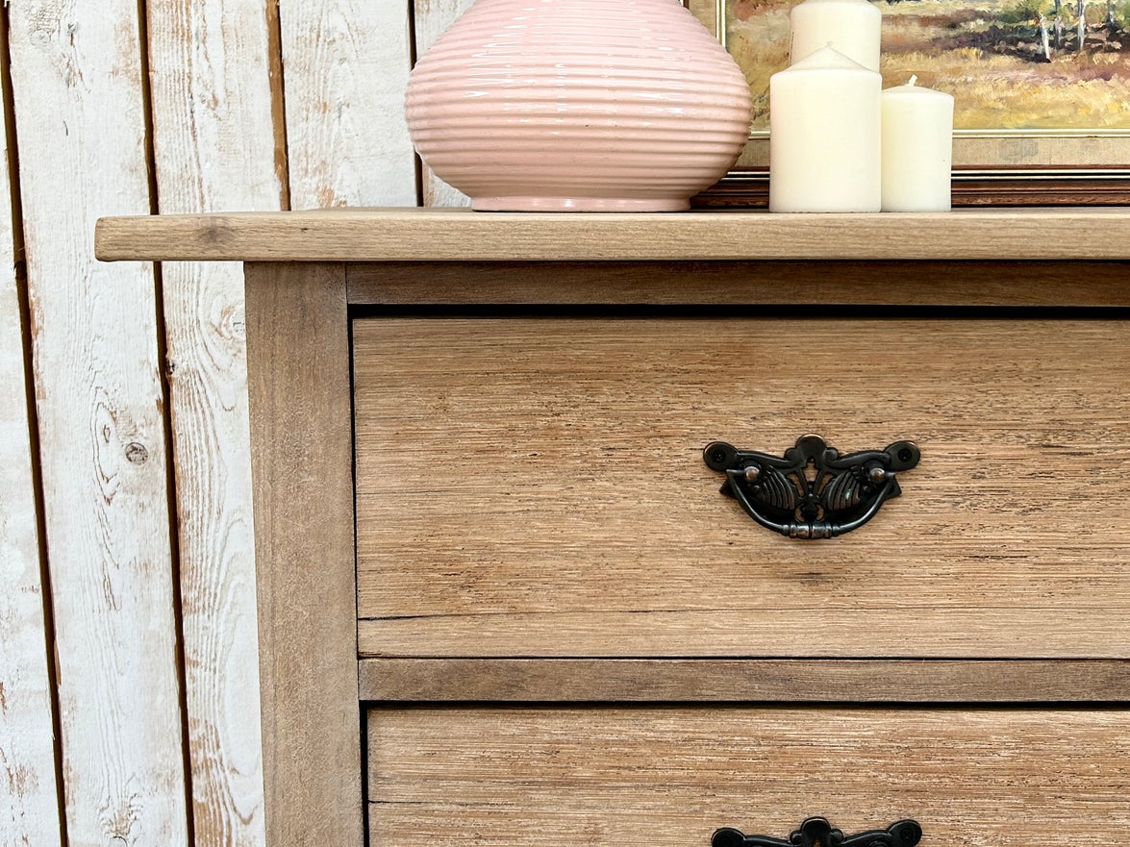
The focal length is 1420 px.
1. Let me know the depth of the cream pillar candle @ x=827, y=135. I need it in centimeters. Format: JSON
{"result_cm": 74.4}
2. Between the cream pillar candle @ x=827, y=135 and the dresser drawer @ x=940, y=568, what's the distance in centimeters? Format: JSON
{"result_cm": 23.0}
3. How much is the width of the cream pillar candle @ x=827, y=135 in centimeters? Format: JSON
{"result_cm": 5.7}
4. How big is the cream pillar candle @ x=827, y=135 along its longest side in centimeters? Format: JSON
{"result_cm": 8.5}
